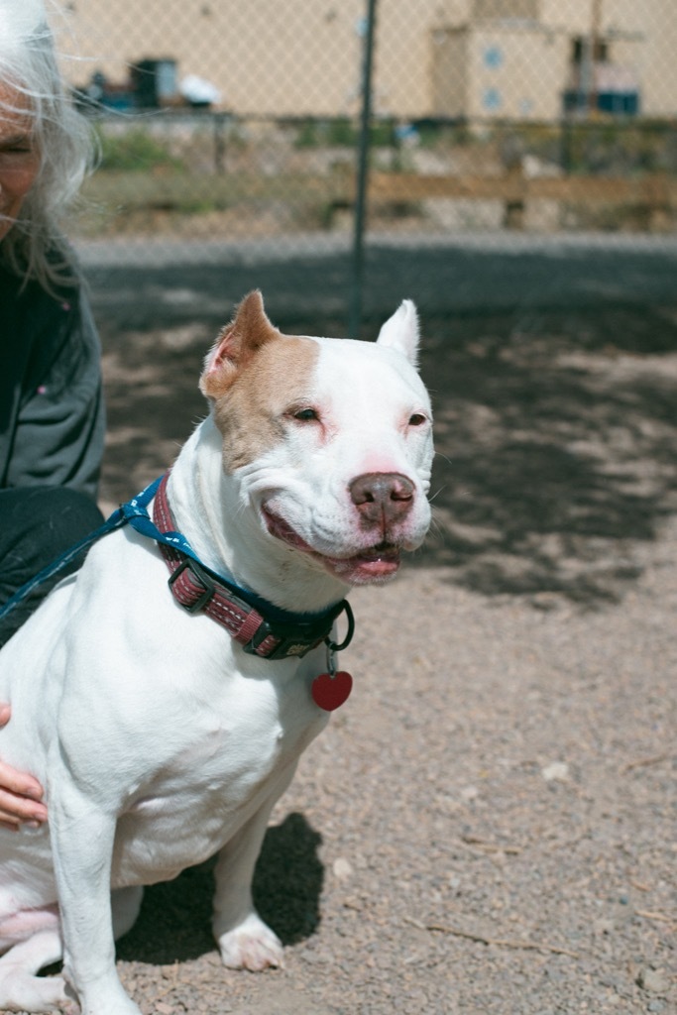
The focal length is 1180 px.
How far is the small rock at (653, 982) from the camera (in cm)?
269.9
